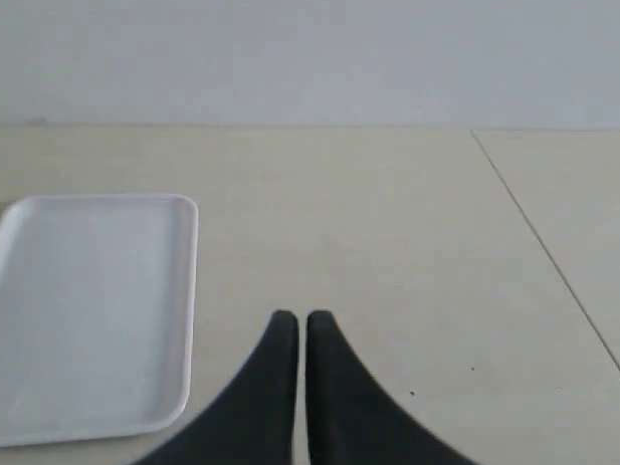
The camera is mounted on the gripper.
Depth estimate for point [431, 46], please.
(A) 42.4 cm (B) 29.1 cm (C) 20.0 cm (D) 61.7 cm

(D)

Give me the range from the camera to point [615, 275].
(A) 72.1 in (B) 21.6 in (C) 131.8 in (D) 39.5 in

(B)

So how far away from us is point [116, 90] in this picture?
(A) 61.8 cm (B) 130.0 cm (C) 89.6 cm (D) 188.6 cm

(A)

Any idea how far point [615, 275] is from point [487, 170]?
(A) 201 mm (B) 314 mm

(A)

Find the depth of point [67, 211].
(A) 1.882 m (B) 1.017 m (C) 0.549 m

(C)

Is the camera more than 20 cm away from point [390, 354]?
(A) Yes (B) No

(A)

